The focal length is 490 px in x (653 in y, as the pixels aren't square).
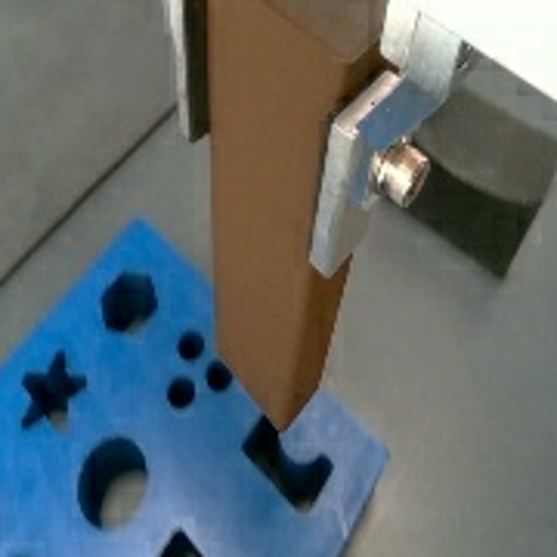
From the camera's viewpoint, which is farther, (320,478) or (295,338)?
(320,478)

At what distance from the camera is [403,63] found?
10.6 centimetres

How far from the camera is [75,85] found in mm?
435

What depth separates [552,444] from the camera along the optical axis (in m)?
0.360

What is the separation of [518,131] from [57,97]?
1.372 ft

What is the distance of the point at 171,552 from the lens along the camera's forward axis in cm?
29.0

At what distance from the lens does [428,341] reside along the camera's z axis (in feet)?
1.290

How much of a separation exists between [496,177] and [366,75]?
39.2 centimetres

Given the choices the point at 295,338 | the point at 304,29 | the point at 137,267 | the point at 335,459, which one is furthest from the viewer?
the point at 137,267

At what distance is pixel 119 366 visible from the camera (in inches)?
12.62

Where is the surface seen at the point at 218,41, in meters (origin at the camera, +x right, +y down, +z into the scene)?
(-0.017, -0.049, 0.132)

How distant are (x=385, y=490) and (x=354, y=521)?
6.5cm

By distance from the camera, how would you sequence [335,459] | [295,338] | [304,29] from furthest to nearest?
[335,459], [295,338], [304,29]

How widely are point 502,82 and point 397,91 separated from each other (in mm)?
487

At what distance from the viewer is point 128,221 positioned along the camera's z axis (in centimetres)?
43.8

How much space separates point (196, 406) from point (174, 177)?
0.686 feet

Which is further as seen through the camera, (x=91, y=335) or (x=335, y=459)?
(x=91, y=335)

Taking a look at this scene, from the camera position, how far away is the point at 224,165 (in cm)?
16.2

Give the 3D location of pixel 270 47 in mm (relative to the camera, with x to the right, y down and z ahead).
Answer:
(-2, -43, 121)

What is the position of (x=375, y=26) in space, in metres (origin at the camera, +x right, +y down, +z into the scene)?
(0.022, -0.044, 0.114)

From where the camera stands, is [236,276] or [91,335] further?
[91,335]

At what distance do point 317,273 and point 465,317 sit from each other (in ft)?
0.919

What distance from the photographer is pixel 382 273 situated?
1.378 ft
